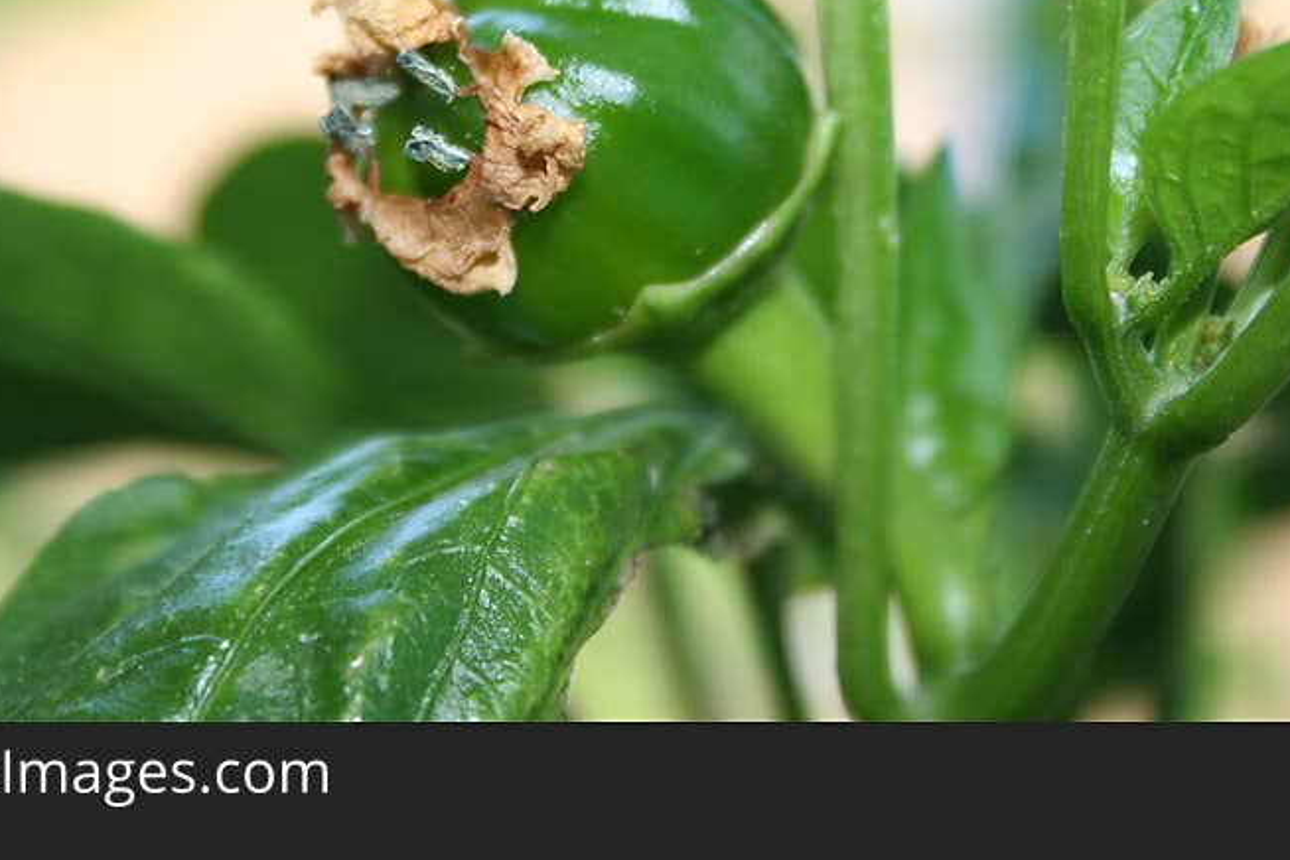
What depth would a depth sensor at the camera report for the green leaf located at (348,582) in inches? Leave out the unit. 4.6
